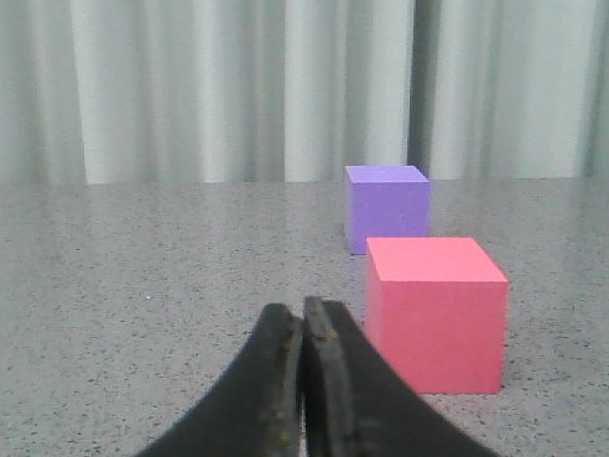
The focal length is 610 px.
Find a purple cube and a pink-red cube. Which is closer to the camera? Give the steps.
Purple cube: pixel (386, 208), depth ≈ 48.0 cm
Pink-red cube: pixel (436, 315), depth ≈ 29.2 cm
Compare the depths: 29.2 < 48.0
Answer: pink-red cube
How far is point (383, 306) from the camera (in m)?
0.291
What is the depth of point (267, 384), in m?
0.086
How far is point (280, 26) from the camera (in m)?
0.691
